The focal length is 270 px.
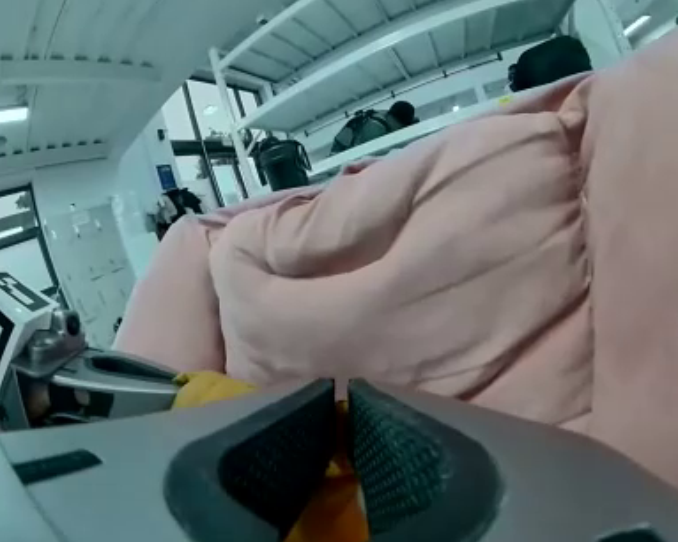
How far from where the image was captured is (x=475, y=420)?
69 mm

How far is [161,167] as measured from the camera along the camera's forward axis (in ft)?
12.87

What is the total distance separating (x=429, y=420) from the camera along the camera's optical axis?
0.238 ft

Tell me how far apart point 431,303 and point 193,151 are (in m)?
5.70

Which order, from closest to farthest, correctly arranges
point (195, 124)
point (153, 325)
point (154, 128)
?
point (153, 325)
point (154, 128)
point (195, 124)

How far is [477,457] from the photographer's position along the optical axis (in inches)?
2.05

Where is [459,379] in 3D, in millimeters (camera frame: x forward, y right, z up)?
(151, 73, -67)

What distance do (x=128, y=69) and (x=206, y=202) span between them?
9.291 ft

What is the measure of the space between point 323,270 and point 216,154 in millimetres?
5859

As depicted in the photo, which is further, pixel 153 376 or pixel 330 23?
pixel 330 23

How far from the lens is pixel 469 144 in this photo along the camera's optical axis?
15.0 centimetres

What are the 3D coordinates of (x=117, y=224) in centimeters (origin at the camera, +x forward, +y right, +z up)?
(312.1, -310.2, 59.8)

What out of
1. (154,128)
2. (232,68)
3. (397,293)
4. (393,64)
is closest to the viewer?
(397,293)

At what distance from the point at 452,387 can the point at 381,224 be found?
0.11m

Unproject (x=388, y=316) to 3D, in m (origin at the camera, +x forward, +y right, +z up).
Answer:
(0.172, 0.032, -0.029)

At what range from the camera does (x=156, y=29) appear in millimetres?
1641

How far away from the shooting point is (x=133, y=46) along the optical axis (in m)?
1.72

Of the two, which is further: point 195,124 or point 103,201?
point 195,124

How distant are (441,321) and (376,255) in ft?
0.20

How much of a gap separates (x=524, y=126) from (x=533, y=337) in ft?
0.42

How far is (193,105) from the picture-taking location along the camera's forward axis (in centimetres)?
432.4

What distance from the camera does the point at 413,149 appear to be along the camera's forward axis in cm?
17.8

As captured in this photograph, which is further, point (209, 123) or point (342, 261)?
point (209, 123)
